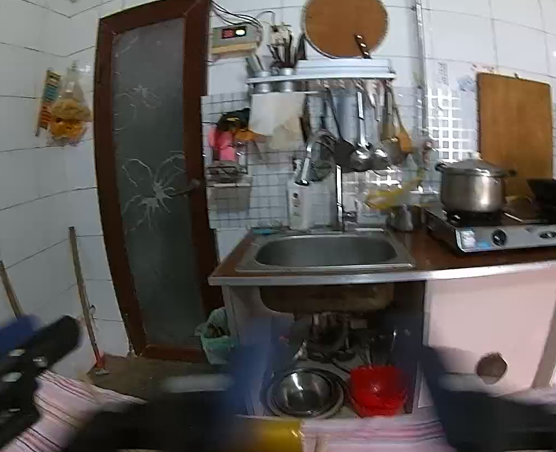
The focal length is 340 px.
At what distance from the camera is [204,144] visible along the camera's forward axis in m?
1.475

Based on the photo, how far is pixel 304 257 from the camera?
1.084 m

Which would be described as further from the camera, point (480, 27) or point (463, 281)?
point (480, 27)

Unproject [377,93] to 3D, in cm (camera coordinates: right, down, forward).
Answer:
(39.5, -55.2, 128.4)

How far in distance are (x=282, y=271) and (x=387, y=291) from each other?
34.0cm

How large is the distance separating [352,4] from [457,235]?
1.072m

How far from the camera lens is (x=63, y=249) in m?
1.595

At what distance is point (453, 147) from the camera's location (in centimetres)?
130.4

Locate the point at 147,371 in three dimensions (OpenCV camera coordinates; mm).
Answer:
(-745, 780, 1649)

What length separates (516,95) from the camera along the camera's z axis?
1.197 m

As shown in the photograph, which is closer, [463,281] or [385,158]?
[463,281]

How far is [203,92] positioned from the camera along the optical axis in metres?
1.420

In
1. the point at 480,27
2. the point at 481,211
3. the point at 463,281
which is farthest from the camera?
the point at 480,27

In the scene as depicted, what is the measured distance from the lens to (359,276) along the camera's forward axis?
89.2 centimetres

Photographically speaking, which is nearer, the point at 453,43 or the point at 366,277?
the point at 366,277

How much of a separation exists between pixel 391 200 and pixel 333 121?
40.7 cm

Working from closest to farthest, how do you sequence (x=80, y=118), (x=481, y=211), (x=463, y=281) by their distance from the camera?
(x=463, y=281)
(x=481, y=211)
(x=80, y=118)

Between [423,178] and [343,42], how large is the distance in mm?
684

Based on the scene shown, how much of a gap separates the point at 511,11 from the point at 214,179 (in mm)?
1638

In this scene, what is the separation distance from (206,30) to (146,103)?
44.4cm

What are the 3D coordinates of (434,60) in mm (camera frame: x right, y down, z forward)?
(655, -736, 1244)

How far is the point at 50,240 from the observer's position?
1.500 meters

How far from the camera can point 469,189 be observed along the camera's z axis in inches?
38.41
